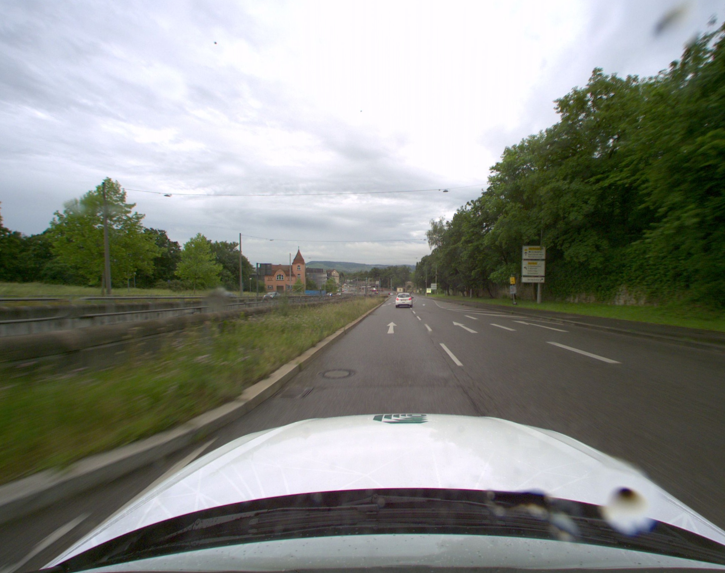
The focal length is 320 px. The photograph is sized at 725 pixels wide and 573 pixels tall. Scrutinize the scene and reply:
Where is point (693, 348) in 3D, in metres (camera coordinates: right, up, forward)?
(8.40, -1.56, 7.37)

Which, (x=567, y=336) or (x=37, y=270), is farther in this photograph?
(x=37, y=270)

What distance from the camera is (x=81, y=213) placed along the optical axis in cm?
3551

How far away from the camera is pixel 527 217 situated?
26.7m

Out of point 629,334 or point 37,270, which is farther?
point 37,270

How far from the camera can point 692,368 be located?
212 inches

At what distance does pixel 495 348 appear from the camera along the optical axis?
8244 mm

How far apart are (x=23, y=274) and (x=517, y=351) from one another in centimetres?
7918

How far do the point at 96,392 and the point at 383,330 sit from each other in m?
9.60

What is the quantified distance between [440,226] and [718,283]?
187 ft

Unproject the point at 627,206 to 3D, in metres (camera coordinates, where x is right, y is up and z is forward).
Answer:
(21.40, 6.40, 24.08)

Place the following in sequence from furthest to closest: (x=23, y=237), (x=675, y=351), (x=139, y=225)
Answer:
1. (x=23, y=237)
2. (x=139, y=225)
3. (x=675, y=351)

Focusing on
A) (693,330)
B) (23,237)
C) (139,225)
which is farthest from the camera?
(23,237)

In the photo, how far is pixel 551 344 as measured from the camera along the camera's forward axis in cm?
852

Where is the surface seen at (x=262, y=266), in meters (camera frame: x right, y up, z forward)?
(-20.01, 3.94, 69.64)

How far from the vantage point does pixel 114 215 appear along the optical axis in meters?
37.0

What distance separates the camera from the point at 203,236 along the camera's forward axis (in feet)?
178

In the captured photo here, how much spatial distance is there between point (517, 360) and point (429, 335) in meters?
4.57

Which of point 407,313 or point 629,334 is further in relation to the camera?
point 407,313

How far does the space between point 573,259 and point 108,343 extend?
30653 mm

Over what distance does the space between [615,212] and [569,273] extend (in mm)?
10357

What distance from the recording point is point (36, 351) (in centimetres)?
415

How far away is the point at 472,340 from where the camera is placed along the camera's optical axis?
31.2ft
